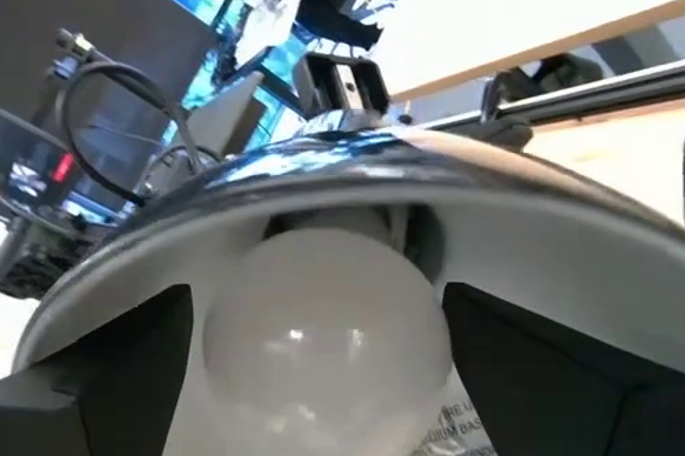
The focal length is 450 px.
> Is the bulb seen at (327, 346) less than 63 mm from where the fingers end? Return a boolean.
True
